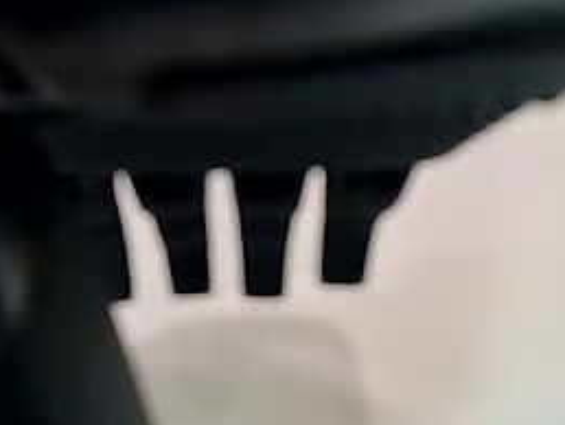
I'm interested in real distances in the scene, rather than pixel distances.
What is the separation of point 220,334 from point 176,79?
18.3 centimetres

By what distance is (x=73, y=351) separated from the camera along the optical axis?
0.238ft

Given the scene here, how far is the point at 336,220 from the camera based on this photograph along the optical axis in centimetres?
12.3

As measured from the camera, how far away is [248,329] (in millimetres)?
235

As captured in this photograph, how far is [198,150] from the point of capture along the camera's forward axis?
0.070m

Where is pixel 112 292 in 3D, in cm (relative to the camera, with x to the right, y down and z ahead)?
(-2.3, 1.1, 8.9)

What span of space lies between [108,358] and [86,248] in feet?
0.046

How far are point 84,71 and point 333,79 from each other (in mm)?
22

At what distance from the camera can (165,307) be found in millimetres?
238

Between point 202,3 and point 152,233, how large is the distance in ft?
0.651

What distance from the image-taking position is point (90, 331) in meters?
0.076

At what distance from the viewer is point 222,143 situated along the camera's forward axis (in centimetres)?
6.9

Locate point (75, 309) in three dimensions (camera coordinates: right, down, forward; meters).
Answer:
(-0.024, 0.011, 0.074)

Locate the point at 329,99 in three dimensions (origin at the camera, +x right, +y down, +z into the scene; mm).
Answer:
(4, -10, 64)

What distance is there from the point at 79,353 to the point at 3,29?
0.118 ft

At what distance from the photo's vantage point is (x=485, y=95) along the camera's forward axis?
2.58 inches

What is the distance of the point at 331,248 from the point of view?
0.135 meters

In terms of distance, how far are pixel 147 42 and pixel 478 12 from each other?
0.027 meters
